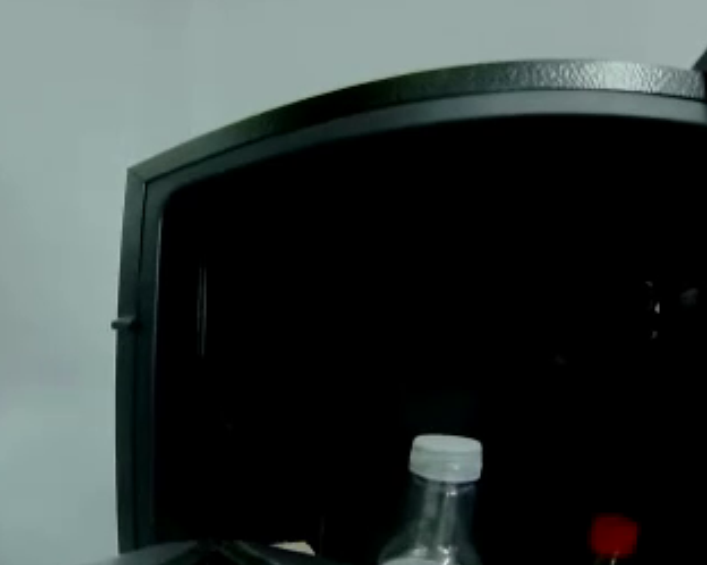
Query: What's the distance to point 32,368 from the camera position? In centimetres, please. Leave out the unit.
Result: 33.1
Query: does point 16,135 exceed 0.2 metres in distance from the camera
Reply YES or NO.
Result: YES.
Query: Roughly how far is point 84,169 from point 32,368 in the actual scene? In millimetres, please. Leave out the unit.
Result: 370
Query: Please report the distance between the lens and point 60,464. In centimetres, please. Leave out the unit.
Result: 33.0
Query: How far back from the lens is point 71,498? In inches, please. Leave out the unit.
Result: 13.0
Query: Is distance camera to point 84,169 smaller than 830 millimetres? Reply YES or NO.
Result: YES.
